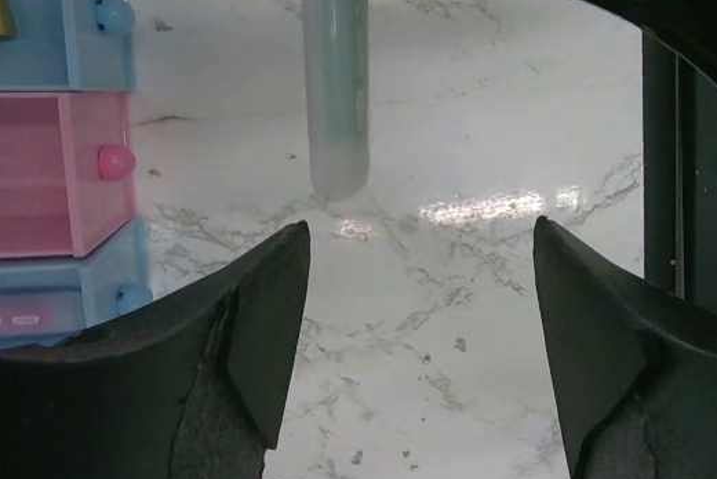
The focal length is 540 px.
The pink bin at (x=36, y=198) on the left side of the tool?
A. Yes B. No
A
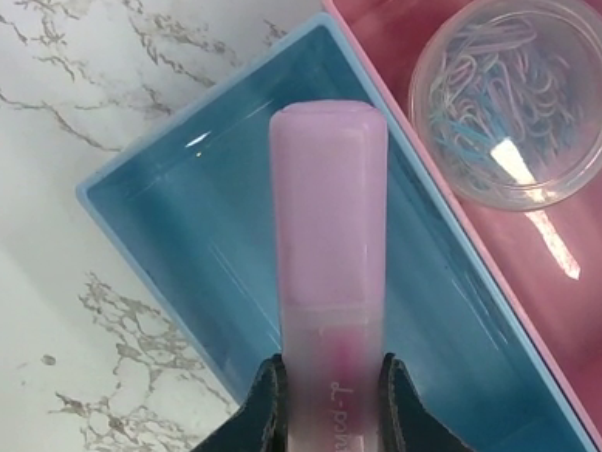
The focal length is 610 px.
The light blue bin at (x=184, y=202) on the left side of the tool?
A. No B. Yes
B
